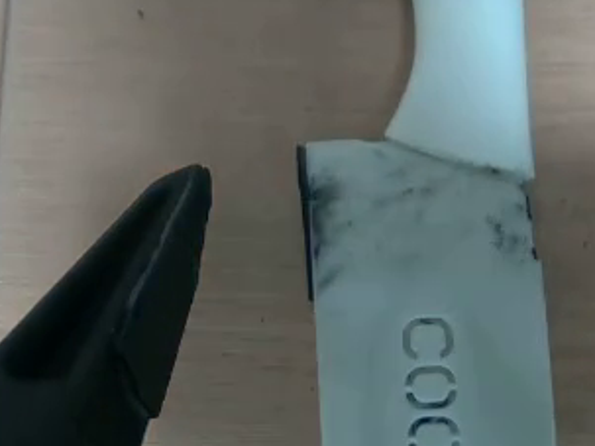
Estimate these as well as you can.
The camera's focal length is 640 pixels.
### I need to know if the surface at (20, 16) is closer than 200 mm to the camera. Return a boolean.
True

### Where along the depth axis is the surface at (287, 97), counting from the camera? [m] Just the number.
0.143

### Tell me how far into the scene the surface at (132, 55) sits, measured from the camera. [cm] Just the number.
15.2

